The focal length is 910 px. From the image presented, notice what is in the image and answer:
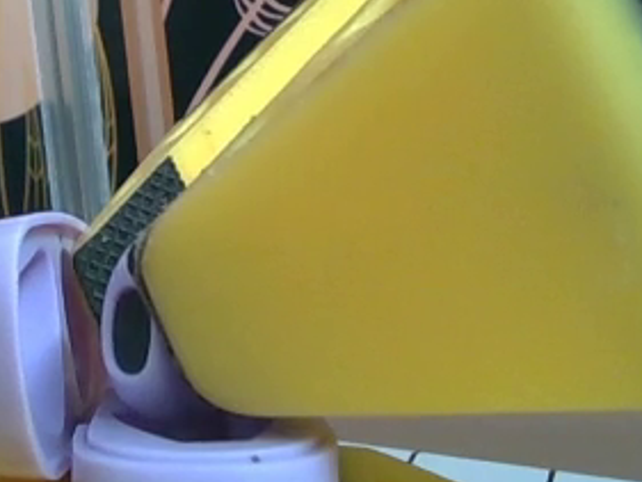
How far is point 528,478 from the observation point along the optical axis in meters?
0.686

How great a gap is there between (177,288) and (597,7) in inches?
1.34

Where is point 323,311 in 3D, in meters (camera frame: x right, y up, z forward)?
(0.000, -0.005, 0.064)

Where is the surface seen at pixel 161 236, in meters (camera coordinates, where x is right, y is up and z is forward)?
(-0.012, 0.000, 0.066)

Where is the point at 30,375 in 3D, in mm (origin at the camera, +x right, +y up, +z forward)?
(-24, -11, 73)

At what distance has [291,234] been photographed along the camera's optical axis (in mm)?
63

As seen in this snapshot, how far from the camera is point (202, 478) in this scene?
0.065m

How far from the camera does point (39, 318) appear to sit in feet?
0.250

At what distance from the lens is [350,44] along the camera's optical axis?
0.197 feet

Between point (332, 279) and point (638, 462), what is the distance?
2.375ft

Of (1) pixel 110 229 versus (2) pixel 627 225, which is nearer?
(2) pixel 627 225

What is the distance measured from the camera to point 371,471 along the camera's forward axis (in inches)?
3.40

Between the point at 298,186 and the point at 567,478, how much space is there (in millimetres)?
665

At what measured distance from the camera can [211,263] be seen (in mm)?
65

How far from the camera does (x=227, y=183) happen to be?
0.063m

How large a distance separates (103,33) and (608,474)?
1.830 ft

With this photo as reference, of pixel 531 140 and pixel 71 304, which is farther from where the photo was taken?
pixel 71 304

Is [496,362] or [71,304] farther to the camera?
[71,304]

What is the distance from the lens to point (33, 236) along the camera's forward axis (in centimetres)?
7.8

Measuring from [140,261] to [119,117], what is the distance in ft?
2.573

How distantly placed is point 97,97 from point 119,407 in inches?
30.85
